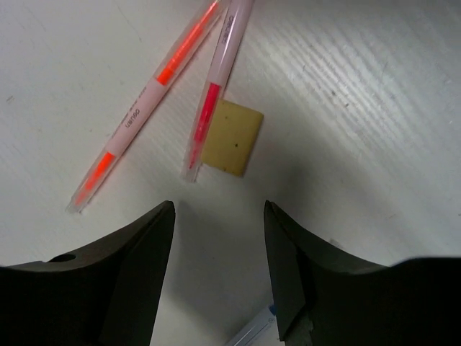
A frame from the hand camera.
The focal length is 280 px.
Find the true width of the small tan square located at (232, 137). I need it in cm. Roughly 2.3 cm.
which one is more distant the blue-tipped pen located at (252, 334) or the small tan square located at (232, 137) The blue-tipped pen, I'd say.
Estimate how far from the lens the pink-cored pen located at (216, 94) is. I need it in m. Around 0.138 m.
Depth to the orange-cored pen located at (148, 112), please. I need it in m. 0.151 m or so.
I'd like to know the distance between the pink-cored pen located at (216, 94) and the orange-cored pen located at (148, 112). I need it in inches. About 1.6 in.
